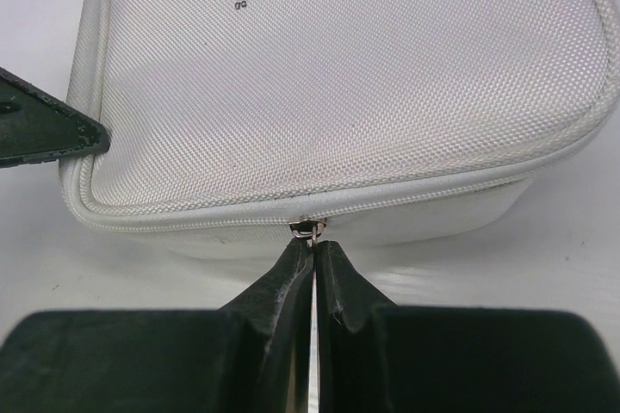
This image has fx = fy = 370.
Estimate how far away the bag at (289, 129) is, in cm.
14.9
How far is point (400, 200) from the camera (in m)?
0.129
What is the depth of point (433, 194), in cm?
12.7
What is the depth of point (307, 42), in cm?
15.9
